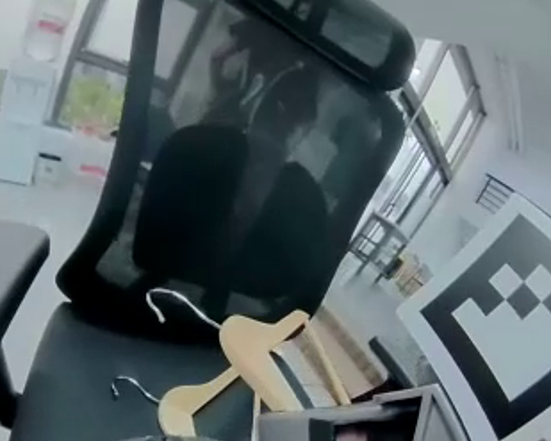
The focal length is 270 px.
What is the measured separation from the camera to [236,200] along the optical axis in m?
0.432

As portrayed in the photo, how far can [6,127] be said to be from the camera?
126.1 cm

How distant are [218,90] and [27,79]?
6.102 ft

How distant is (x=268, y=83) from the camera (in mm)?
440

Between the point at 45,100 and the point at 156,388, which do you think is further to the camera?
the point at 45,100

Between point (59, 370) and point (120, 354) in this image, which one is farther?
point (120, 354)

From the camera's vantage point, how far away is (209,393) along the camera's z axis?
341 millimetres

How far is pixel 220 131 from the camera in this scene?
15.97 inches

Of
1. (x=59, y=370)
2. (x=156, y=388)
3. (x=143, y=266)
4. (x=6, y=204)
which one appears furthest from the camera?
(x=6, y=204)

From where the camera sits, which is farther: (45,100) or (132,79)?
(45,100)

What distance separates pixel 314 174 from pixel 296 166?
0.125 feet

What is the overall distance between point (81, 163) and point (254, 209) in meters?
2.074

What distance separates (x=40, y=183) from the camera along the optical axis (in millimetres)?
1565

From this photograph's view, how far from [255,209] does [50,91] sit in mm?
1924

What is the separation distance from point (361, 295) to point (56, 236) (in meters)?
2.731

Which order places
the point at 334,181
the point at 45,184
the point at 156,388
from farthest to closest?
1. the point at 45,184
2. the point at 334,181
3. the point at 156,388

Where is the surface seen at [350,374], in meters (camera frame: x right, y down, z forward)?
(0.500, 0.855, 1.496)

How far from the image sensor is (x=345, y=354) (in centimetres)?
165.2

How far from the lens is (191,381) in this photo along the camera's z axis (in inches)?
13.83

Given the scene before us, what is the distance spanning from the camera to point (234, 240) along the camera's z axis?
0.444 m

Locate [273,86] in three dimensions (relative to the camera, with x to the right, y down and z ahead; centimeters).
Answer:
(0.7, -21.1, 44.6)

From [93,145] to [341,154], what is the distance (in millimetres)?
2079

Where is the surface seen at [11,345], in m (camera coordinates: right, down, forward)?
(-0.846, 0.368, 0.521)
